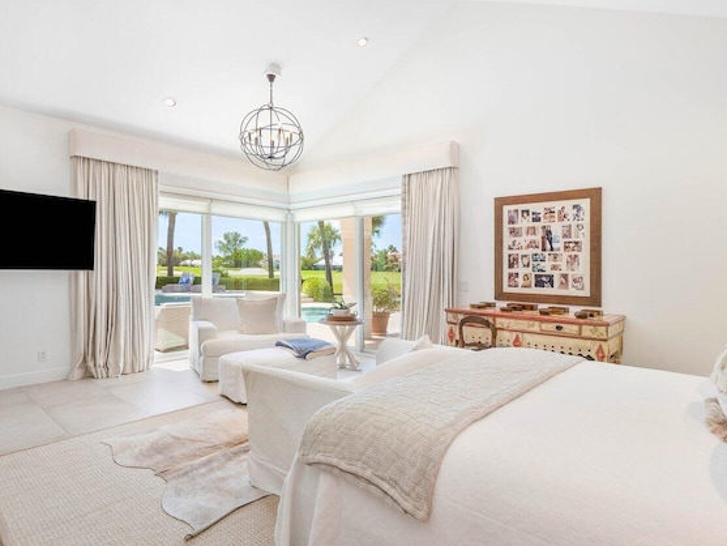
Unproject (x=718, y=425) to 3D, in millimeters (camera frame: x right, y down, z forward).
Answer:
(1104, 474, 1349)

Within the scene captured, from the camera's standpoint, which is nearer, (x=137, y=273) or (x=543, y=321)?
(x=543, y=321)

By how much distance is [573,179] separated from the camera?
395 centimetres

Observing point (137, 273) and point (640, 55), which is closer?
point (640, 55)

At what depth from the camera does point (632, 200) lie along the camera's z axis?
11.9 feet

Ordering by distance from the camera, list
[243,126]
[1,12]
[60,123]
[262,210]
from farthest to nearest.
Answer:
[262,210] → [243,126] → [60,123] → [1,12]

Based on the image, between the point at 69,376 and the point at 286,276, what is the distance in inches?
124

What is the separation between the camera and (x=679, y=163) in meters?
3.44

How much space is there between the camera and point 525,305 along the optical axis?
157 inches

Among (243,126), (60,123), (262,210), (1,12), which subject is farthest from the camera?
(262,210)

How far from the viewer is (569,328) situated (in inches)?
133

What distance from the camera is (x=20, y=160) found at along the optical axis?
409 centimetres

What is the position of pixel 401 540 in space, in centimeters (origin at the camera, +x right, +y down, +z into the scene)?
(11, 75, 119)

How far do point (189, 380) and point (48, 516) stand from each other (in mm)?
2408

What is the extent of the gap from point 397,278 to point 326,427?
4.15 m

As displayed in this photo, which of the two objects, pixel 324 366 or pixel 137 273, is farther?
pixel 137 273

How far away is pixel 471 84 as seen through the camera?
180 inches

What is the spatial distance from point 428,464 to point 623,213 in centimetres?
338

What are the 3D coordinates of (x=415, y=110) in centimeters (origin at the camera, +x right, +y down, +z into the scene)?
(61, -191, 504)

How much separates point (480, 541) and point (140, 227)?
485 cm

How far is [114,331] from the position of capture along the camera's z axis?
181 inches

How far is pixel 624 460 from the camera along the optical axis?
3.69 feet

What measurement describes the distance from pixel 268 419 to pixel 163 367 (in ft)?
11.1
